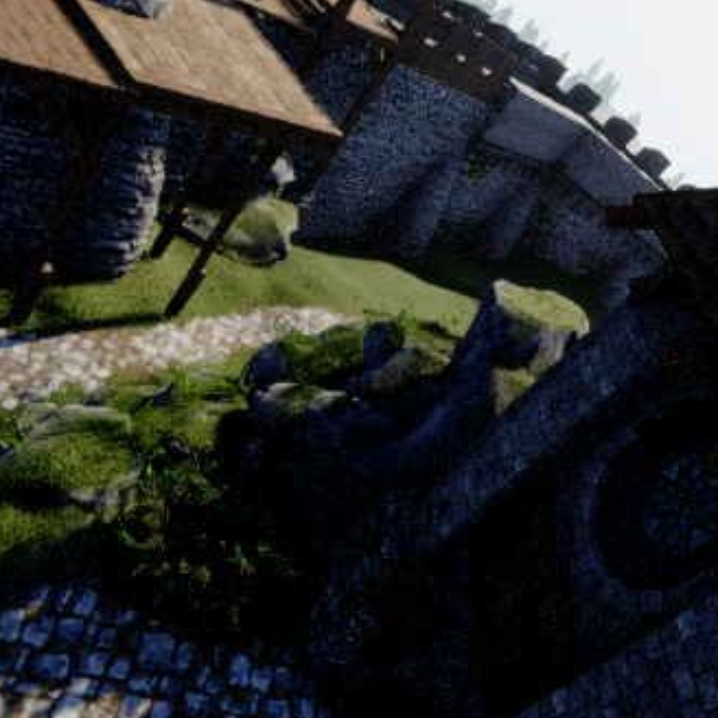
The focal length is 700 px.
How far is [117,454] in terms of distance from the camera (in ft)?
35.5

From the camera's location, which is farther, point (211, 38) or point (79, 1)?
point (211, 38)

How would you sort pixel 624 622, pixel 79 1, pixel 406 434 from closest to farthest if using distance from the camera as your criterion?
pixel 624 622 → pixel 406 434 → pixel 79 1

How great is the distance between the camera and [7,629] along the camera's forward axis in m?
8.94

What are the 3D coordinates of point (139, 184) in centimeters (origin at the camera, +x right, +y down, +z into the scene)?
(-458, -367, 1648)

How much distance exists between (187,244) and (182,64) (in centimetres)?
821

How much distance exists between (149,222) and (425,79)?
1405 cm

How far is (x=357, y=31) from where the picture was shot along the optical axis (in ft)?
71.2

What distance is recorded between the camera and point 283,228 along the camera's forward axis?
78.8ft

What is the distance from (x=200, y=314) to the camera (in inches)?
760

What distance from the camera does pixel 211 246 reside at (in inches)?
669

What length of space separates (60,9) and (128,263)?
19.9 feet

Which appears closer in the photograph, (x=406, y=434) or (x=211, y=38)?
(x=406, y=434)

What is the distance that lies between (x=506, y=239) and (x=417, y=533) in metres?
31.5

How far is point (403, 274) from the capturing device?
31868mm

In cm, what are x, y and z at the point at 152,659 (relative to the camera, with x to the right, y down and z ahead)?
(-259, 389, 921)

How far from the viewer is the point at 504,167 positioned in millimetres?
35522

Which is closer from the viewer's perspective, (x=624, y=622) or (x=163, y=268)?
(x=624, y=622)

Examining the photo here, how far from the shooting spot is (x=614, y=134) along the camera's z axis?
133 feet

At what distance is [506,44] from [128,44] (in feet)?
86.0

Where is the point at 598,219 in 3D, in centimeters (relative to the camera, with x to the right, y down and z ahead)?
(1403, -801, 3973)

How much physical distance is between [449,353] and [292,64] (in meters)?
13.3

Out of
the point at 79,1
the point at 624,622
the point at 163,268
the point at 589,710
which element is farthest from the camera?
the point at 163,268
